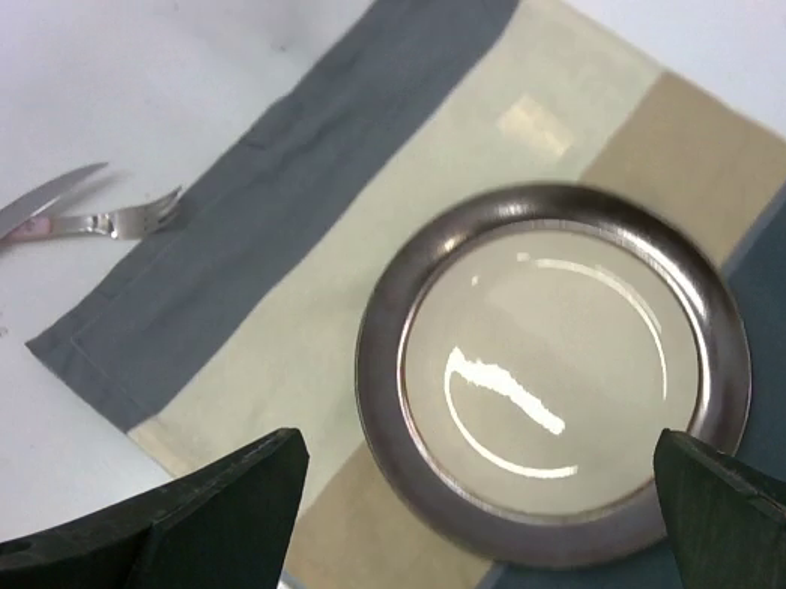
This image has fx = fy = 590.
Is the knife at 45,197 closer to the image's right edge than to its left edge?

No.

Would swinging the camera right bring the knife at 45,197 closer to the middle of the image?

No.

If the gripper's lateral error is its position minus the fork at 128,218's, with leftward positive in the camera view, is that error negative or positive?

Negative.

